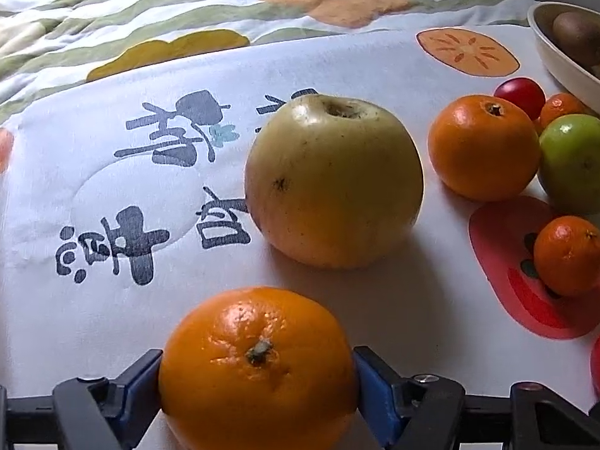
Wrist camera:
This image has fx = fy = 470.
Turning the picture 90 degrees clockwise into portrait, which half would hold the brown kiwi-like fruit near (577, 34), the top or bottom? bottom
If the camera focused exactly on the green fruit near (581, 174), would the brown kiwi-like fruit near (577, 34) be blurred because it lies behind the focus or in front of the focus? behind the focus
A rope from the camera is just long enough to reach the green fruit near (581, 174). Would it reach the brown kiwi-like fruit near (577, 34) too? no
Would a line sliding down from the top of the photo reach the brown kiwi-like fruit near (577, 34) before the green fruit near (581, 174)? yes
